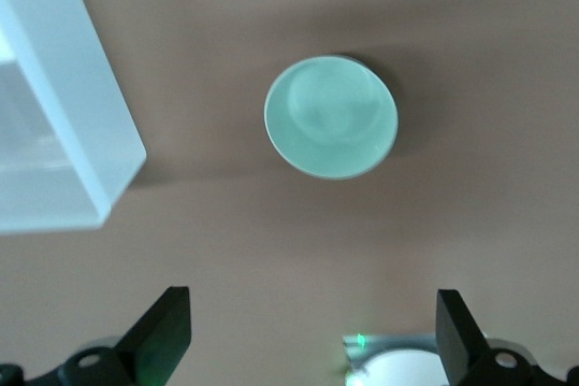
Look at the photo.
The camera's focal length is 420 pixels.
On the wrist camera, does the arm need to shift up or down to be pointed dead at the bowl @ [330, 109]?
up
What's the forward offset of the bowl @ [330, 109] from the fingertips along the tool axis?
10.1 inches
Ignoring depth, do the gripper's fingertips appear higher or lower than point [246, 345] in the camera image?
higher
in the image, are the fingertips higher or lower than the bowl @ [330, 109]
lower
